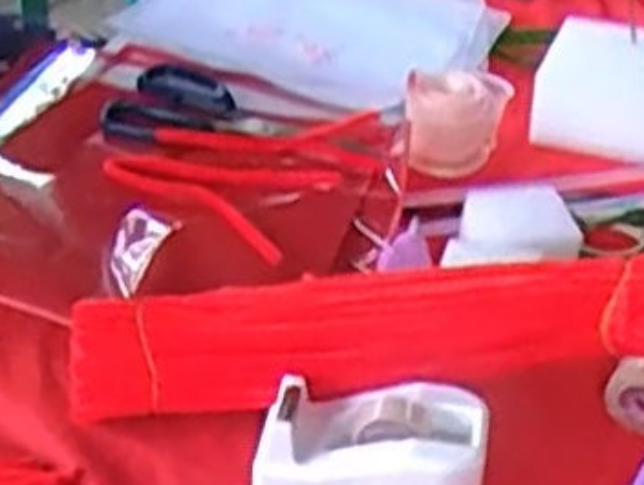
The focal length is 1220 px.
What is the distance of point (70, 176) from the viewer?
2.601 ft

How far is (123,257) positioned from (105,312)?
10.3 centimetres

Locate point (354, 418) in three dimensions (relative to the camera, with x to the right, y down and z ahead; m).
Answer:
(0.015, 0.080, 0.559)

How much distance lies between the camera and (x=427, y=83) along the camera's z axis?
30.33 inches

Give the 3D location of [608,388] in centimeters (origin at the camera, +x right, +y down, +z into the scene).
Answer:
(13.6, 7.0, 59.2)

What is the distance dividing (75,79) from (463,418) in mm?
483

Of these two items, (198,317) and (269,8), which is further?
(269,8)

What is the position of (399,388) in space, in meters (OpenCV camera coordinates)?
(0.036, 0.067, 0.563)

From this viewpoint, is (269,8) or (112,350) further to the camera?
(269,8)

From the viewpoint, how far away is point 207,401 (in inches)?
23.05

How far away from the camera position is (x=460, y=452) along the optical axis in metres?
0.536

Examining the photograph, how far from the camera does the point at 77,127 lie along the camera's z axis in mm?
849

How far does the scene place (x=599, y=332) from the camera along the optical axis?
0.555m

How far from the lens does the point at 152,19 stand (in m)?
0.935

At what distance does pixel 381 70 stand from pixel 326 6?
7.1cm

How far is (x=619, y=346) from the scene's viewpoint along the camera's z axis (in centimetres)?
55.7

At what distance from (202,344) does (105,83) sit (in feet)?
1.165

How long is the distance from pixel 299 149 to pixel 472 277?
0.259 m

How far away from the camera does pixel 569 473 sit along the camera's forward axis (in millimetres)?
564

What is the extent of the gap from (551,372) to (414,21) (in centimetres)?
35.9

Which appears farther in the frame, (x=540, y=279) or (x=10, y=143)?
(x=10, y=143)
